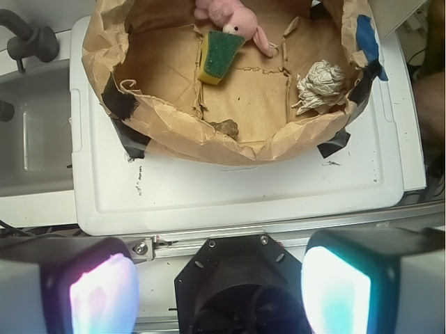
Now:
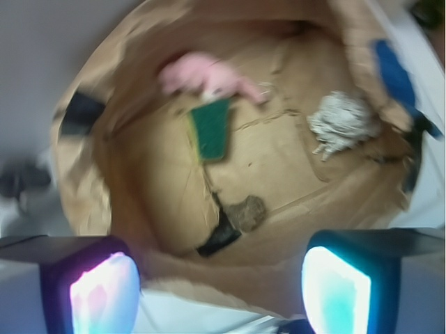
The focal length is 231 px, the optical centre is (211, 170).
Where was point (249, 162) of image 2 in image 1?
[239, 97]
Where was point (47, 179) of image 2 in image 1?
[55, 52]
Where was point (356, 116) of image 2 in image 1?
[333, 78]
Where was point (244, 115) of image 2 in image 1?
[249, 60]
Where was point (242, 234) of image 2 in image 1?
hidden
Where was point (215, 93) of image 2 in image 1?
[236, 29]
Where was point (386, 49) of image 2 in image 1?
[368, 23]
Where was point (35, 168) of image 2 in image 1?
[51, 36]
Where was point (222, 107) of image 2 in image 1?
[237, 41]
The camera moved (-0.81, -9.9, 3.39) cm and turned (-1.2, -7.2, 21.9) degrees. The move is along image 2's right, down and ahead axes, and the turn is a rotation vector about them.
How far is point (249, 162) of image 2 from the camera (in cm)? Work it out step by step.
In image 1: (239, 97)
Lens distortion: small
With the camera's turn undone = (239, 97) rotated by (1.2, 7.2, -21.9) degrees = (237, 80)
Shift in y = 80 − 162 = -82 px
Pixels from centre = 80 − 170 = -90 px
Depth = (focal length × move down − pixels from centre × move ahead) / shift = (231 × (-9.9) − (-90) × 3.39) / (-82) = (-2286.9 − (-305.1)) / (-82) = -1981.8 / (-82) = 24.2 cm
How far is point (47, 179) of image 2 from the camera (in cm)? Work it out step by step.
In image 1: (55, 52)
Lens distortion: too large to triangulate
Depth ≈ 29.6 cm
